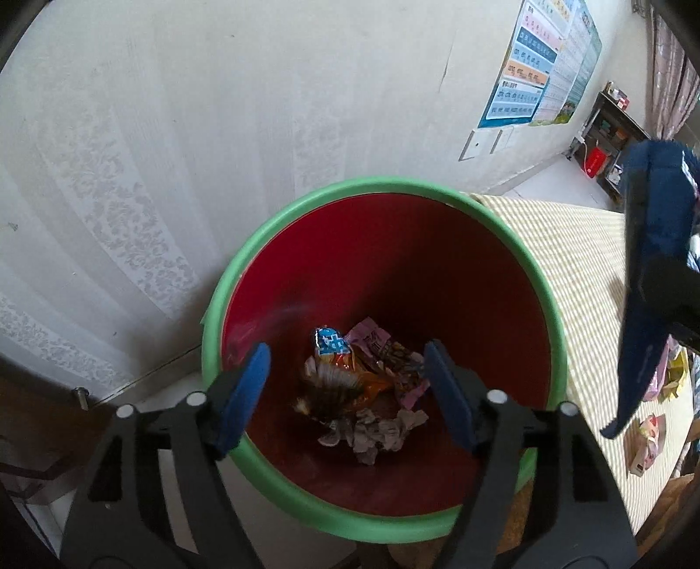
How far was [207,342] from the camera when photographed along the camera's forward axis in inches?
5.07

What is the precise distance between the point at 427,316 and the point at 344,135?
0.841ft

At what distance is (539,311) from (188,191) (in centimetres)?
35.4

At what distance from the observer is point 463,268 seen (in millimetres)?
233

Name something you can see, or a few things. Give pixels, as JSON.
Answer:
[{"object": "blurred brown wrapper", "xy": [328, 392]}, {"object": "blue bag", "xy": [661, 197]}]

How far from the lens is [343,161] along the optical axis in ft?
1.202

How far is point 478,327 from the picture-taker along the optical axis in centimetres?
23.6

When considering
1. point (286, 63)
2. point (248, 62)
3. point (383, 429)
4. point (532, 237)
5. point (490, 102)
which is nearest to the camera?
point (248, 62)

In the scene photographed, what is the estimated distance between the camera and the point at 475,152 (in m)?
0.589

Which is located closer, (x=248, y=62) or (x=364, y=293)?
(x=248, y=62)

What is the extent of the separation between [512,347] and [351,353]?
0.633 feet

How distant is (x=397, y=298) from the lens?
1.021 feet

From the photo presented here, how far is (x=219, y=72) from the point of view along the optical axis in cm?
17.1

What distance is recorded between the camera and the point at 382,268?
280mm

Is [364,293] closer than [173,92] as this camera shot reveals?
No

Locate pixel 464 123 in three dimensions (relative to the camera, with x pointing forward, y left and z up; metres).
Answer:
(0.462, -0.246, 0.319)

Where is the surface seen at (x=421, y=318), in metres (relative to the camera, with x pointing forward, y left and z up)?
(0.307, -0.088, -0.051)

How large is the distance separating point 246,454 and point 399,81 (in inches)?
16.40
